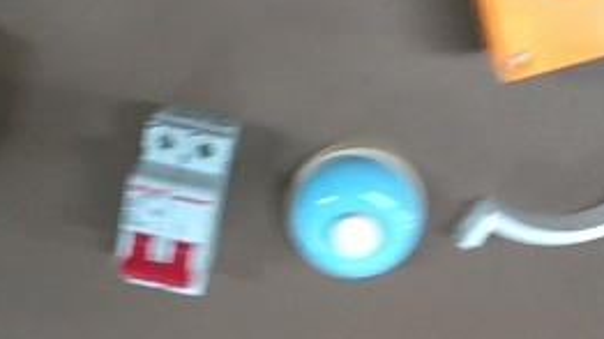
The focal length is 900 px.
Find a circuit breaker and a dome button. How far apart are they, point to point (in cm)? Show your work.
Circuit breaker: at (176, 201), depth ≈ 37.2 cm
Dome button: at (356, 211), depth ≈ 40.0 cm
Gap across the image ≈ 7.6 cm
Depth gap = 40.0 - 37.2 = 2.8 cm
Total distance = sqrt(gap across the image^2 + depth gap^2) = sqrt(7.6^2 + 2.8^2) = 8.1 cm
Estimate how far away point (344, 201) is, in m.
0.401
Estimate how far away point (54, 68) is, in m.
0.422
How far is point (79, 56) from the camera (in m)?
0.420
